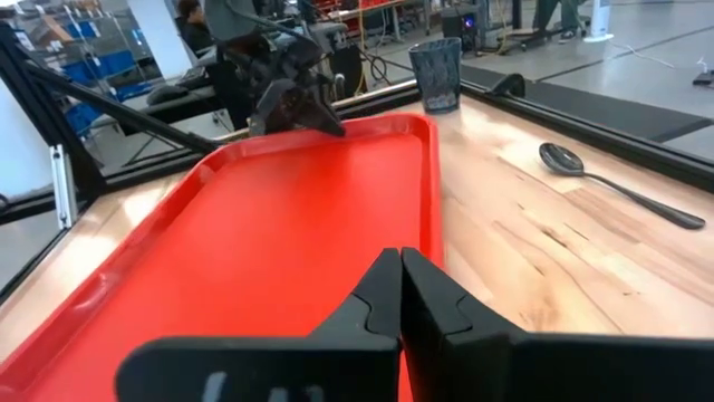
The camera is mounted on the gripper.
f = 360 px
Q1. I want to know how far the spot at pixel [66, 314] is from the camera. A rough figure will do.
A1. about 33 cm

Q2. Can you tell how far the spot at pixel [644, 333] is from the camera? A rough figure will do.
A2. about 22 cm

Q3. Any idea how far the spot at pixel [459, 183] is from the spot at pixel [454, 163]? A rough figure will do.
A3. about 5 cm

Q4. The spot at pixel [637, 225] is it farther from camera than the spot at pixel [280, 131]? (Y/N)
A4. N

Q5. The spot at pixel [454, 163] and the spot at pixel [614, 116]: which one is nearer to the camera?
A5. the spot at pixel [454, 163]

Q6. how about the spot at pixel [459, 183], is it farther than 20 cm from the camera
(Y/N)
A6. Y

